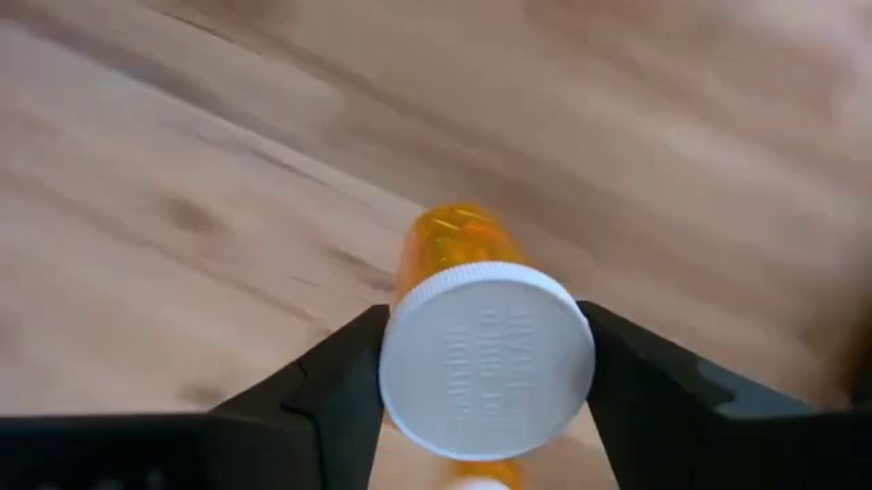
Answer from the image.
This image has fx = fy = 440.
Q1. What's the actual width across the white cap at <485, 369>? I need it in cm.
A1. 4.3

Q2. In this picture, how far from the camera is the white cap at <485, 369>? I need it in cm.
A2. 8.8

